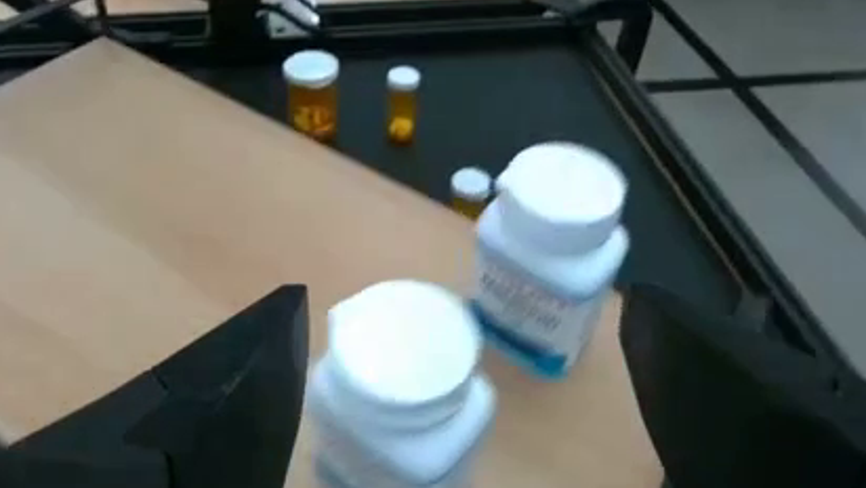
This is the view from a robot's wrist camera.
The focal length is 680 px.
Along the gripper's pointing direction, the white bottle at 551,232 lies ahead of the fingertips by 10.3 centimeters.
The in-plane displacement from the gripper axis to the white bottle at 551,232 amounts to 3.8 centimeters to the right and 3.2 centimeters down.
